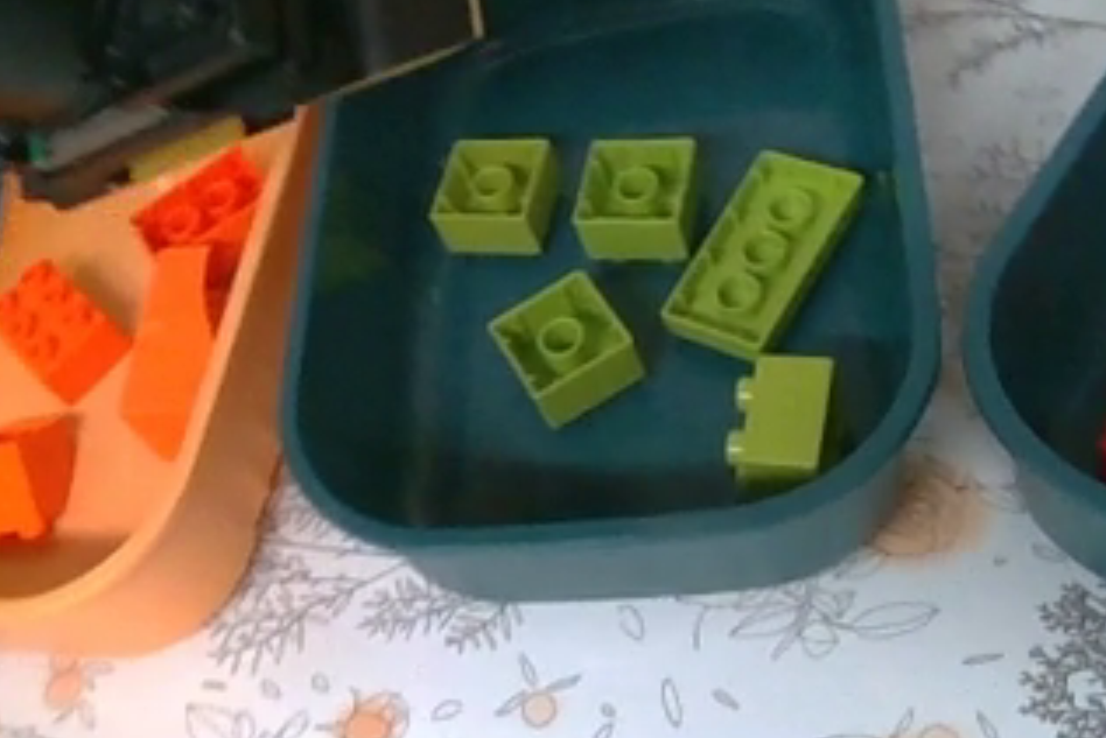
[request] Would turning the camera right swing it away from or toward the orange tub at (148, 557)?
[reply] away from
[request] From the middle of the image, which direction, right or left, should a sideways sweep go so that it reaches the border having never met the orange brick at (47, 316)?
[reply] right
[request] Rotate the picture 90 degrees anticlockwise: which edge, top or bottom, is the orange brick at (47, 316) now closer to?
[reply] bottom
